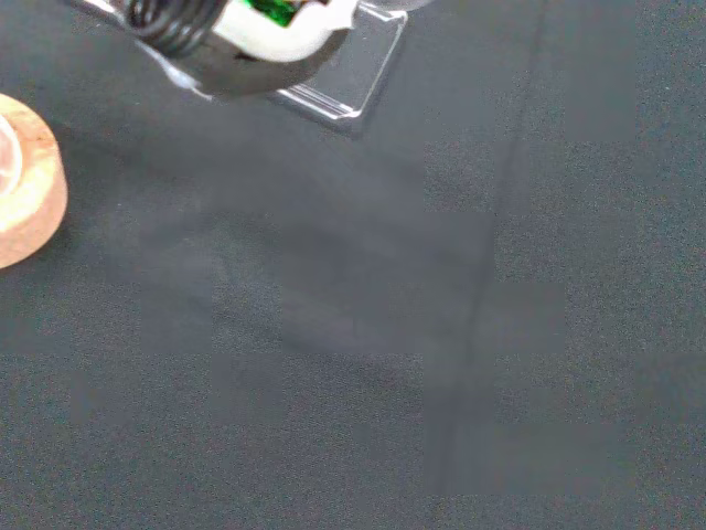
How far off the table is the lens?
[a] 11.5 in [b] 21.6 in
a
